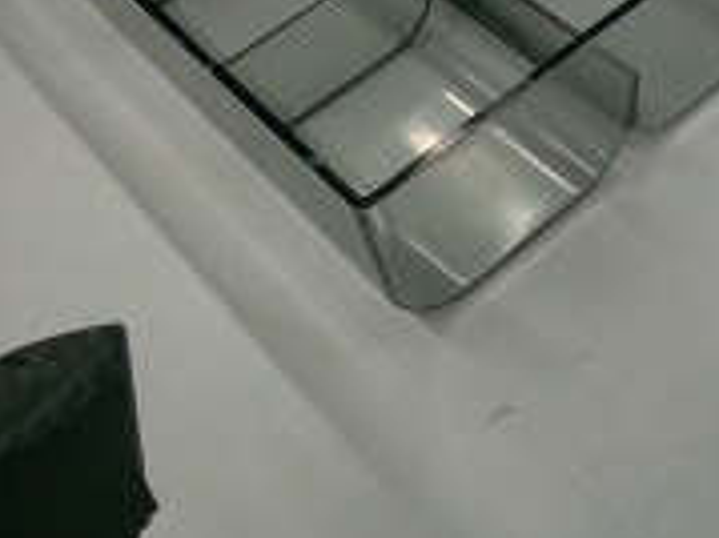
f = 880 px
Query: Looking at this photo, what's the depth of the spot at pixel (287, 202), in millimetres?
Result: about 194 millimetres
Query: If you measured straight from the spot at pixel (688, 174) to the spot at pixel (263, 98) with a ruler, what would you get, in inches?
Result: about 3.9 inches
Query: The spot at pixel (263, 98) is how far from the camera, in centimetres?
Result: about 21.0 centimetres
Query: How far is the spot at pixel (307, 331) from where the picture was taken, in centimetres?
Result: about 17.6 centimetres
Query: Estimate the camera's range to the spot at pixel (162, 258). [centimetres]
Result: about 19.3 centimetres
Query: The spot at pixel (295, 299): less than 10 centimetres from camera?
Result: no
